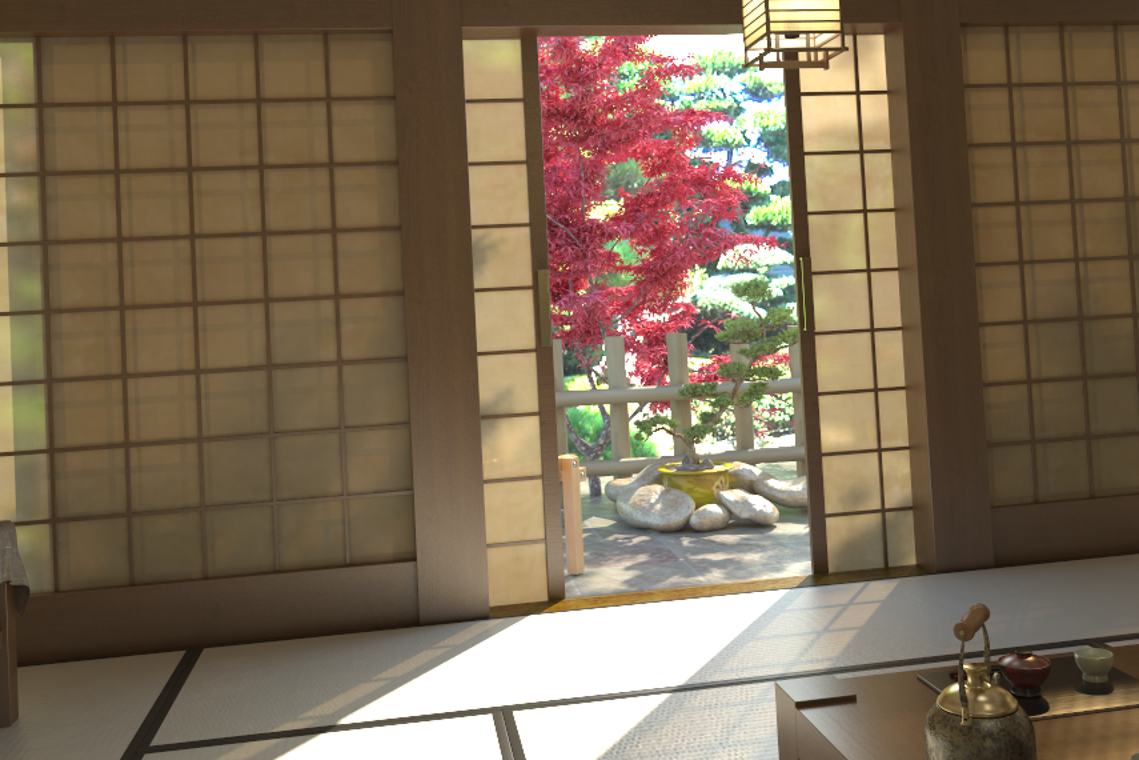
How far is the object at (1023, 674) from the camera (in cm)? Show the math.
Opposite edges: (998, 666), (1050, 666)
Actual size ≈ 10.4 cm
Size in pixels = 1050 − 998 = 52 px
Focal length ≈ 1180 px
Depth = focal length × actual size / size in pixels = 1180 × 10.4 / 52 = 236.0 cm
